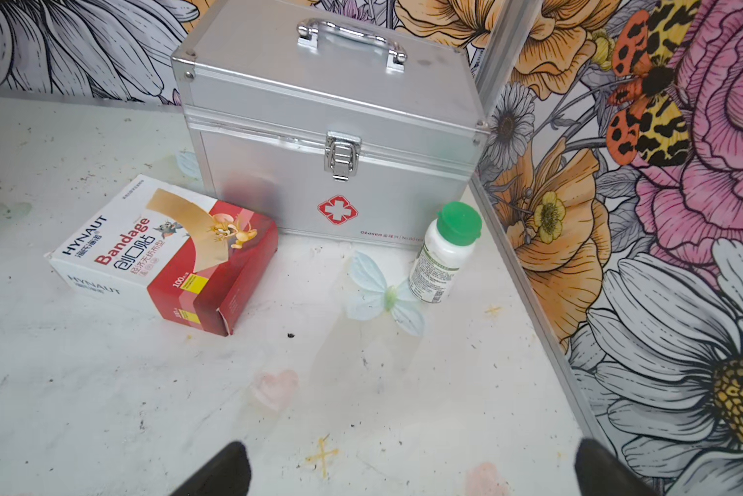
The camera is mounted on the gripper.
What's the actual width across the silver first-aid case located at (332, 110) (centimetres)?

~24.6 centimetres

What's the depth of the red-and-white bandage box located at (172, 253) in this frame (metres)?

~0.276 metres

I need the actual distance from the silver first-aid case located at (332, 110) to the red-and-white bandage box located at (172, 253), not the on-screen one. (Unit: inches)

~6.9 inches

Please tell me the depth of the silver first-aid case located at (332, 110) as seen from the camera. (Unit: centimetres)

~26.7 centimetres

